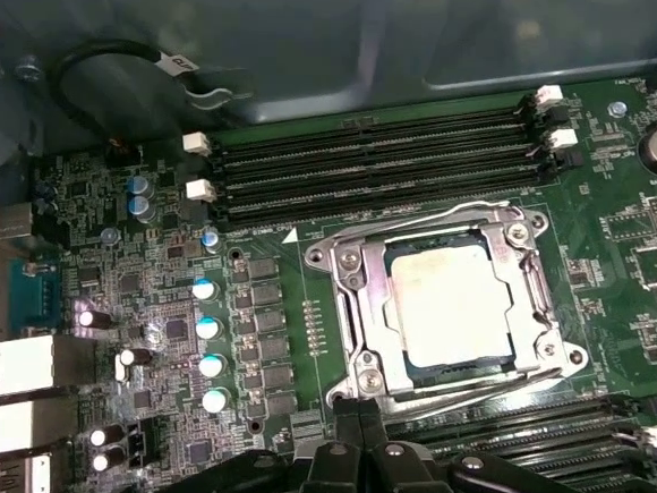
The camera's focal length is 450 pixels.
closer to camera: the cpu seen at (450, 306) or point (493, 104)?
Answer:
The cpu seen at (450, 306)
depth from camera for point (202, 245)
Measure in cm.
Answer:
18.3 centimeters
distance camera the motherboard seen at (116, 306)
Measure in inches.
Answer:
6.9 inches
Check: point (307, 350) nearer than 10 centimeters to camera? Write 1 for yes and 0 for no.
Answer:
0
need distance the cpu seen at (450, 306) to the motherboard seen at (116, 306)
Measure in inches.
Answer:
5.1 inches
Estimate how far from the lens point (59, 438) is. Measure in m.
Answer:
0.152 meters
